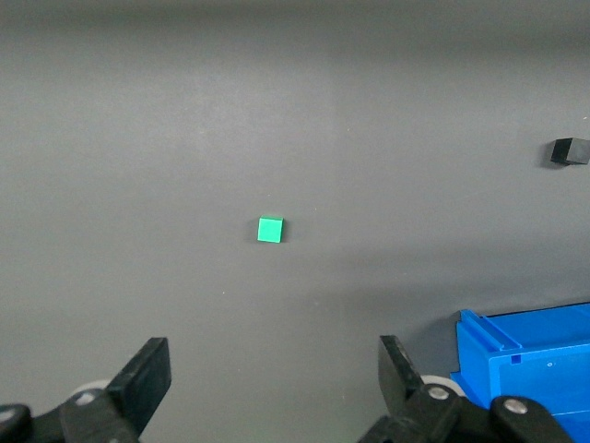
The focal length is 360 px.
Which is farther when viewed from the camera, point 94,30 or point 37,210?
point 37,210

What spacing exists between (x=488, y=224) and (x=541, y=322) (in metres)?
0.172

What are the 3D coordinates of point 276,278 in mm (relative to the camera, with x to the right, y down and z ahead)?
(-37, 89, 606)

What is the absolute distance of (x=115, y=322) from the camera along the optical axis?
0.620m

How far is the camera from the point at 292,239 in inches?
23.45

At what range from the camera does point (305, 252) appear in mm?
599

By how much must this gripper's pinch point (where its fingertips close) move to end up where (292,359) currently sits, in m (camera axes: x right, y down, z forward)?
(0.001, 0.173, 0.462)

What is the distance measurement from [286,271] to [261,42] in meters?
0.366

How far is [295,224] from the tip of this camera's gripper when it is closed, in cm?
43.2

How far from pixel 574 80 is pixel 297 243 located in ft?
1.656

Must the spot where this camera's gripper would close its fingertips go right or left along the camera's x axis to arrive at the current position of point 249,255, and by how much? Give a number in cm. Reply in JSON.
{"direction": "left", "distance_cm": 7.1}

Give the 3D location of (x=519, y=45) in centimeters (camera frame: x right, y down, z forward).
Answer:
(34.2, -27.8, 54.7)

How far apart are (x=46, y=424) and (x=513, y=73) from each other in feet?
2.221

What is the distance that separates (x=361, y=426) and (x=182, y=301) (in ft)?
1.289

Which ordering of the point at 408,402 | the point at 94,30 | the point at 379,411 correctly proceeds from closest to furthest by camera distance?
the point at 408,402, the point at 94,30, the point at 379,411

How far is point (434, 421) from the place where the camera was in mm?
93

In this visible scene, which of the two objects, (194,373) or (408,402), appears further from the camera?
(194,373)

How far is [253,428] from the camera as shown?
0.647 metres

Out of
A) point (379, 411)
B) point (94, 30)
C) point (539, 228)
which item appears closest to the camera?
point (94, 30)

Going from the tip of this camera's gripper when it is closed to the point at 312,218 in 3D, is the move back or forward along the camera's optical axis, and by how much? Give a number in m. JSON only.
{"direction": "forward", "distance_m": 0.426}

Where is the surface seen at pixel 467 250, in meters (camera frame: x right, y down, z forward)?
(0.284, 0.042, 0.595)

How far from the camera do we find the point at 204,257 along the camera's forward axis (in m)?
0.601

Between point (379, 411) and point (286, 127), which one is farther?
point (379, 411)

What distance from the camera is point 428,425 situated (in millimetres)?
90

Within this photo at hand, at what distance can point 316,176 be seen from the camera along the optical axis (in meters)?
0.580

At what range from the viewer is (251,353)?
0.626 meters

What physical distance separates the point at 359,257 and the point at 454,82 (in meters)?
0.315
